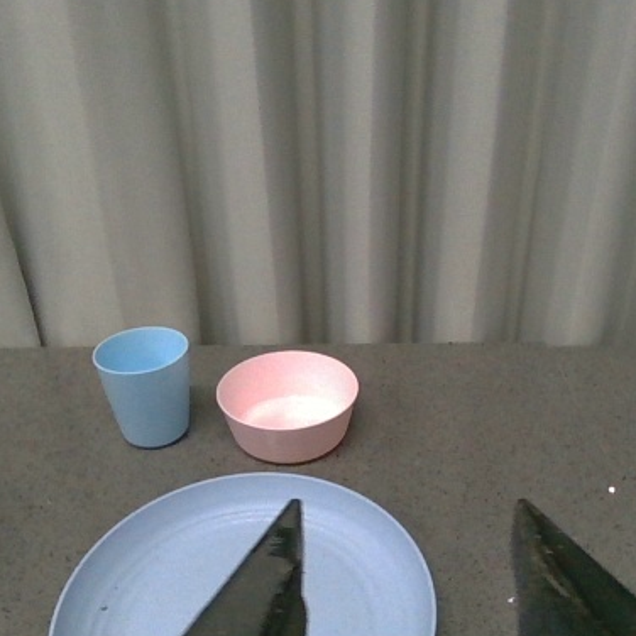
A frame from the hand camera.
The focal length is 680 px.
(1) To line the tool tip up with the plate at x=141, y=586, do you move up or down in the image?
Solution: Down
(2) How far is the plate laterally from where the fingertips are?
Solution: Left: 5.3 inches
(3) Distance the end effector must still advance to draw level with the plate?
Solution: 8.9 inches
